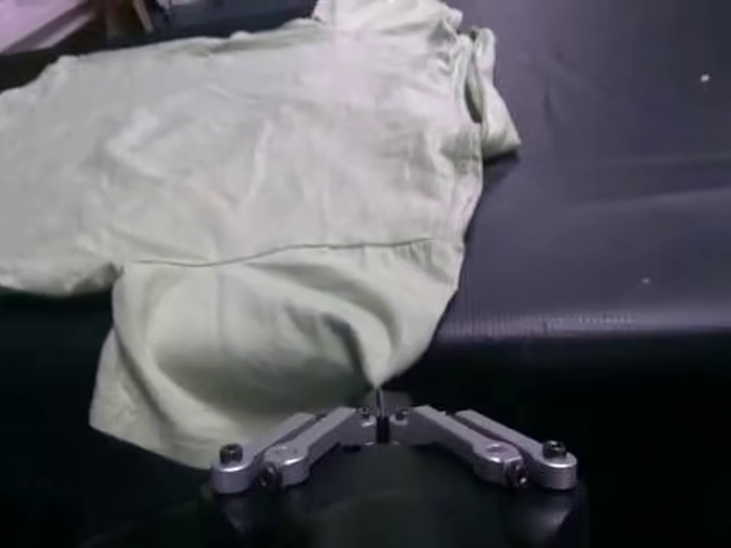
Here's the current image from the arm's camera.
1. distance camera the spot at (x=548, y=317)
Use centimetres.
23.3 cm
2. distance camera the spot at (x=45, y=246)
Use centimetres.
32.2 cm
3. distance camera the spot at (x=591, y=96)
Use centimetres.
37.2 cm
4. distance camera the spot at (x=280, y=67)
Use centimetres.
50.1 cm
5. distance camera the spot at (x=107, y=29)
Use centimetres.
123.5 cm
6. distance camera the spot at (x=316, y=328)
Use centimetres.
22.7 cm
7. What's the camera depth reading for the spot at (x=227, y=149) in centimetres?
39.1 cm
